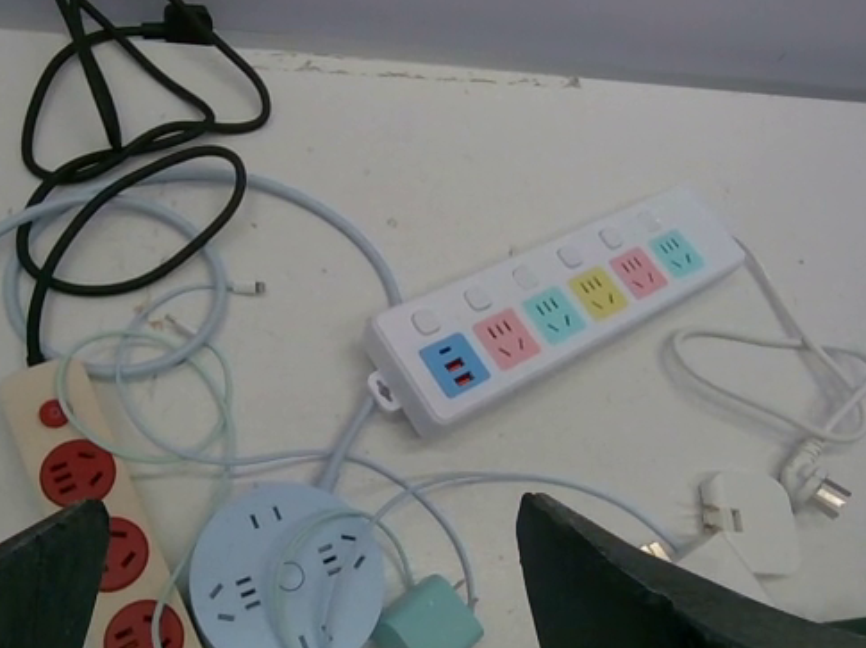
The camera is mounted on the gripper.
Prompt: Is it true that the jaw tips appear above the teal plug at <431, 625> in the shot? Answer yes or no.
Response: Yes.

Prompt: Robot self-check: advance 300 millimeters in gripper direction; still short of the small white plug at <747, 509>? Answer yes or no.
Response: no

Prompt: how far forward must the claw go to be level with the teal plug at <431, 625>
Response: Around 6.6 centimeters to go.

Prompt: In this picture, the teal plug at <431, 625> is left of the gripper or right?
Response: Pretty sure it's right.

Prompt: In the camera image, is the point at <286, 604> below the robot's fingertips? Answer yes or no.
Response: Yes.

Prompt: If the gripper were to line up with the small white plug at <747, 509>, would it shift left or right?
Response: Going by the photo, right.

